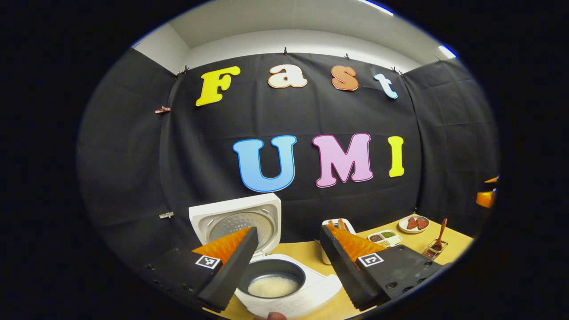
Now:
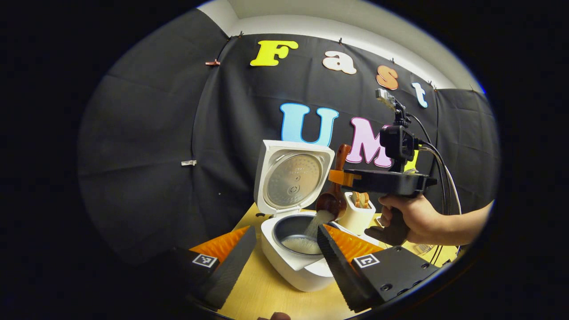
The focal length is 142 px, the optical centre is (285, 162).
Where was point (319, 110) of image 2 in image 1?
[273, 140]
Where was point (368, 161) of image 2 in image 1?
[344, 180]
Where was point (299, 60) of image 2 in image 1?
[244, 87]
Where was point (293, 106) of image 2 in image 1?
[245, 143]
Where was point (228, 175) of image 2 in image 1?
hidden
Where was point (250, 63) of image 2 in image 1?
[196, 103]
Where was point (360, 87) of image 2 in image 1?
[315, 99]
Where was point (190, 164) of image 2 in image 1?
[167, 216]
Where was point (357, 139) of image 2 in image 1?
[325, 160]
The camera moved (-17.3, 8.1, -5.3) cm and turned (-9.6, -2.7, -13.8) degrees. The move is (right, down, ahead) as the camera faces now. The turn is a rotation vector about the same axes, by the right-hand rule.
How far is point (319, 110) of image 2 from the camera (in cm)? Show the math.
Same point in image 1: (273, 140)
Lens distortion: too large to triangulate
Depth by eye ≈ 73.8 cm
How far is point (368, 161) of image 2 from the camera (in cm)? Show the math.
Same point in image 1: (344, 180)
Lens distortion: too large to triangulate
Depth by eye ≈ 76.5 cm
